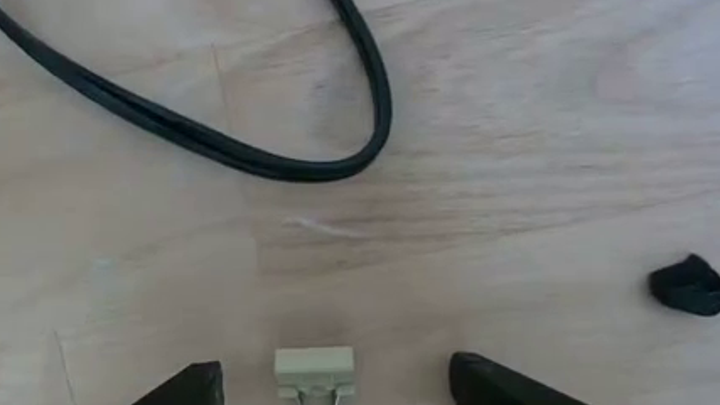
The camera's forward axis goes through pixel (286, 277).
What are the camera-frame x, y, z coordinates of the dark scrap, in centimetres? The axes are x right, y up, z backward.
(7.6, -0.1, -10.1)
What translation vector, in centimetres, points from the camera to the small pale binder clip? Axes: x right, y up, z backward.
(0.6, -2.5, -11.5)
